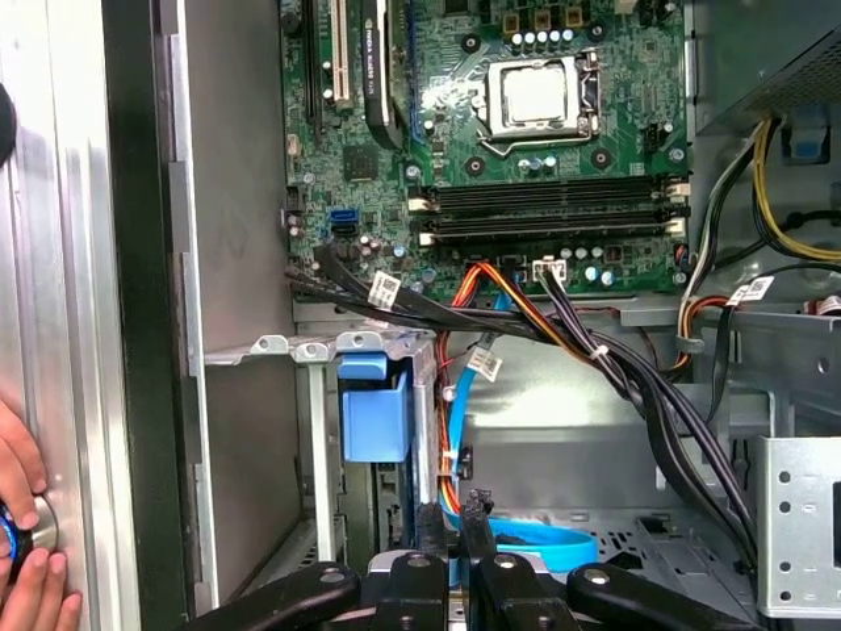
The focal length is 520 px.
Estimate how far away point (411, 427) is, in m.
0.20
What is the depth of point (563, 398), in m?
0.34
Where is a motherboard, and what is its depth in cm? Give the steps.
Pixel: (503, 132)
Edges: (287, 149), (687, 149)
Apparent size = 687 - 287 = 400 px
Physical size ≈ 24.3 cm
Distance from the camera = focal length * physical size / apparent size = 520 * 24.3 / 400 = 31.6 cm
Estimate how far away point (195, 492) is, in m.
0.19
